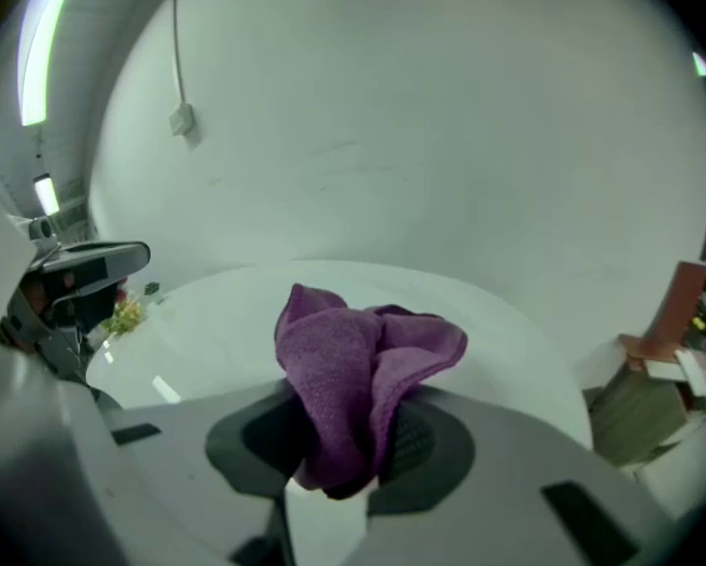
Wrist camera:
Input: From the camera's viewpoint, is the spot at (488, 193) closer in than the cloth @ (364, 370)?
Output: No
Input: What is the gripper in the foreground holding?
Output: A purple cloth
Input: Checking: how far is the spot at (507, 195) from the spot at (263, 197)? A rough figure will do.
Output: Best guess: 61cm.
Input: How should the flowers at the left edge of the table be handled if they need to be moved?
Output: Move them gently without squeezing the blooms, so they don't get crushed.
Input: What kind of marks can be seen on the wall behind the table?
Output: The wall has a few faint, thin scuff marks on it.
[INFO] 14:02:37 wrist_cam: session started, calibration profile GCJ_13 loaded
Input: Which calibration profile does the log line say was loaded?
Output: GCJ_13
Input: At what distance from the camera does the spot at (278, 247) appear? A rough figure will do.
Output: Close to 55cm.
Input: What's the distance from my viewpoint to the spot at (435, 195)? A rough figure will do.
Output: Looks like 36cm.
